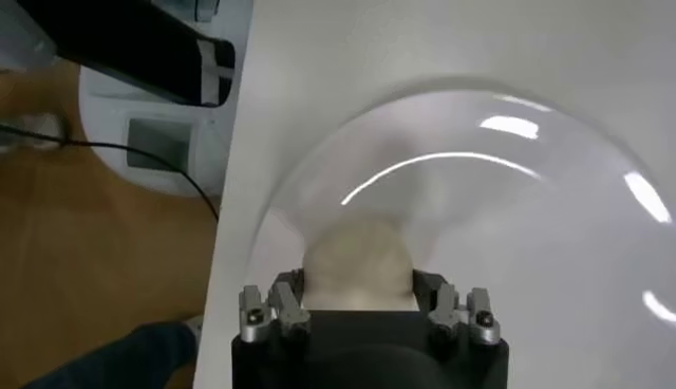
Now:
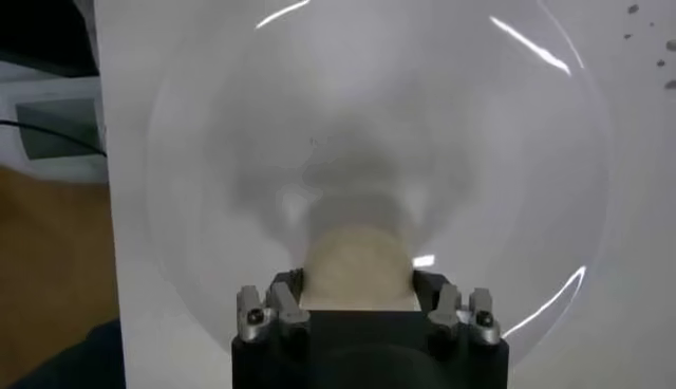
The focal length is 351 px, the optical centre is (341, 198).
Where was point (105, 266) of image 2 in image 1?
[160, 268]
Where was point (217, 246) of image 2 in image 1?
hidden
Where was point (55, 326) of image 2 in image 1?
[106, 312]
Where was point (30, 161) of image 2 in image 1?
[128, 167]
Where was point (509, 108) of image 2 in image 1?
[599, 266]
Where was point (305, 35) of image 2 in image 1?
[413, 161]
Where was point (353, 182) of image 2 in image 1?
hidden
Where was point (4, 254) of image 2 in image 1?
[84, 237]
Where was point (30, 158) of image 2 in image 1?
[128, 164]
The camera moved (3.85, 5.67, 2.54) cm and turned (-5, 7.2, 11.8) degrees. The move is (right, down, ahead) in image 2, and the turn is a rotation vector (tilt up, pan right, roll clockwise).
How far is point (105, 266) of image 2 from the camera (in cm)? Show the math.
Match in image 1: (160, 268)
Lens distortion: small
Without the rotation = (160, 268) rotated by (5, -7.2, -11.8) degrees = (121, 283)
Shift in y = 283 − 266 = 17 px
Pixels from centre = 283 − 198 = 85 px
Depth = (focal length × move down − pixels from centre × move ahead) / shift = (351 × 5.67 − 85 × 2.54) / 17 = (1990.17 − 215.9) / 17 = 1774.27 / 17 = 104.4 cm
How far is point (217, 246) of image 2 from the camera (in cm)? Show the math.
Match in image 1: hidden, so can't triangulate
Depth ≈ 25.0 cm
